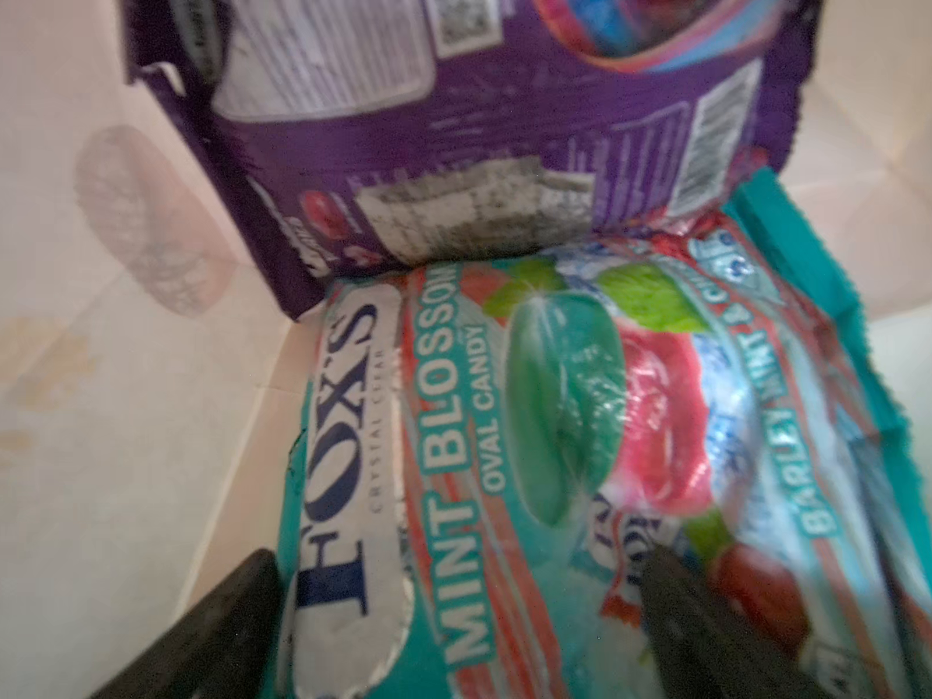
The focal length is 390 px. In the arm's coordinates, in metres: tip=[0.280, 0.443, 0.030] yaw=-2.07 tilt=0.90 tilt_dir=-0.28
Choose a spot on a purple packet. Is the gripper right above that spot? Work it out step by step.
Purple packet: pixel (400, 134)
Going straight down, the gripper lands at: (458, 567)
Offset right in the image ≈ 0.004 m
Offset up in the image ≈ 0.073 m
Image right, in the arm's axes = (cos(yaw), sin(yaw)) = (cos(-2.07), sin(-2.07)) = (-0.479, -0.878)
Image up, in the arm's axes = (-sin(yaw), cos(yaw)) = (0.878, -0.479)
Move = offset right × image right + offset up × image up = 0.004 × (-0.479, -0.878) + 0.073 × (0.878, -0.479) = (0.062, -0.038) m
Goal = tip + move = (0.280, 0.443) + (0.062, -0.038) = (0.342, 0.405) m
Distance to move = √(0.062² + (-0.038)²) = 0.073 m
Lined up (within 0.02 m)? 0.073 ≥ 0.02, so no
